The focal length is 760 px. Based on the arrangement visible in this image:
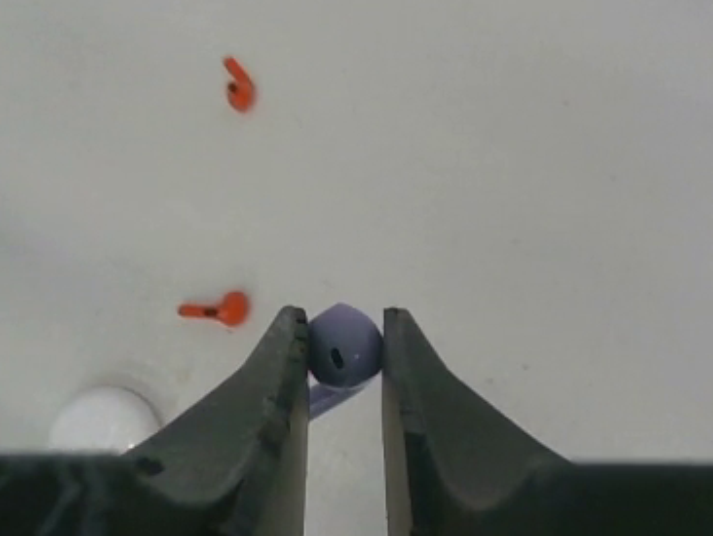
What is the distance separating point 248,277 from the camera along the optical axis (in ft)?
1.18

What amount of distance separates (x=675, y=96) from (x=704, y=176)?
0.04m

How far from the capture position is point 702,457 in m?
0.33

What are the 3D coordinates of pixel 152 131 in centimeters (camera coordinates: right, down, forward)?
(-10.3, -6.9, 37.9)

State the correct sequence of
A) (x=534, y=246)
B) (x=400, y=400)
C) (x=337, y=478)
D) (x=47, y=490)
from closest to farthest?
(x=47, y=490)
(x=400, y=400)
(x=337, y=478)
(x=534, y=246)

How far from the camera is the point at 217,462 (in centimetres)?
7.7

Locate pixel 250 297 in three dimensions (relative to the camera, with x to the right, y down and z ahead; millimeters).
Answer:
(-50, 13, 356)

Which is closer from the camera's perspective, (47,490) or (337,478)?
(47,490)

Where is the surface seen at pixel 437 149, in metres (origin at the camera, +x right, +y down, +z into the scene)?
(0.040, -0.058, 0.370)

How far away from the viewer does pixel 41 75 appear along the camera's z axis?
15.40 inches

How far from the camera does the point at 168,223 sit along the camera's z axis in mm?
367

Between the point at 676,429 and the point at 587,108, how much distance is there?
0.513ft

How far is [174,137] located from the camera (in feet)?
1.24

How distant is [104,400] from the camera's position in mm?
338

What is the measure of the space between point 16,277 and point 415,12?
0.24m

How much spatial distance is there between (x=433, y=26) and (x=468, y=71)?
3.1 cm

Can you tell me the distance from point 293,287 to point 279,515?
287 millimetres

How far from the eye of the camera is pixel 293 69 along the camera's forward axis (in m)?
0.39

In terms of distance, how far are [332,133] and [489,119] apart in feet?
0.26

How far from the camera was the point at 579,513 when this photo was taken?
35 millimetres

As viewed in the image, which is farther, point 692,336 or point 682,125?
point 682,125

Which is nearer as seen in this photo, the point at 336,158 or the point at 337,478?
the point at 337,478

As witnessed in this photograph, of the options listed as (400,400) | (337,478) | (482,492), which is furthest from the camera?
(337,478)
